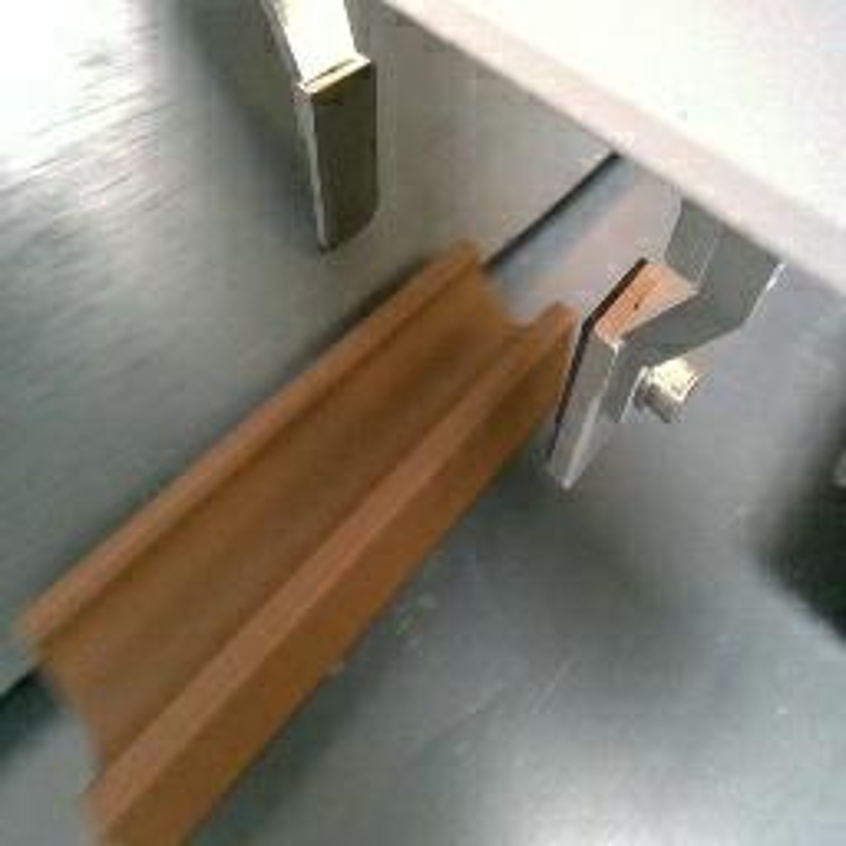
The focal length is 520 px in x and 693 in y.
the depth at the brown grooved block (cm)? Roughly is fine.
12 cm

